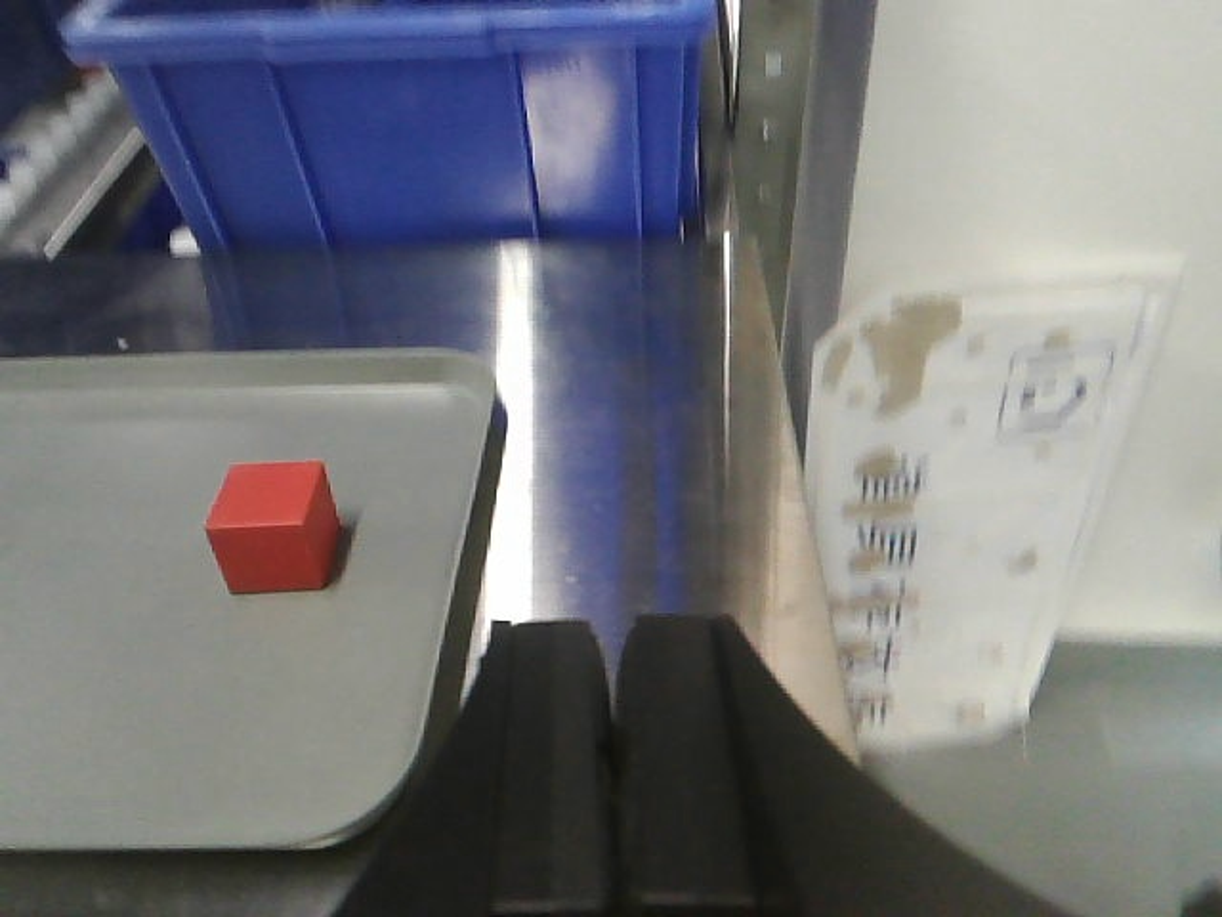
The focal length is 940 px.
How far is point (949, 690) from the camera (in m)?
1.197
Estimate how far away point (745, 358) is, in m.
0.476
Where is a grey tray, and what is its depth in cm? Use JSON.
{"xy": [180, 711], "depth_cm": 32.5}
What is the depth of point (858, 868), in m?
0.068
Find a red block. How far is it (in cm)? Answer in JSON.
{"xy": [273, 520], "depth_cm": 34.0}
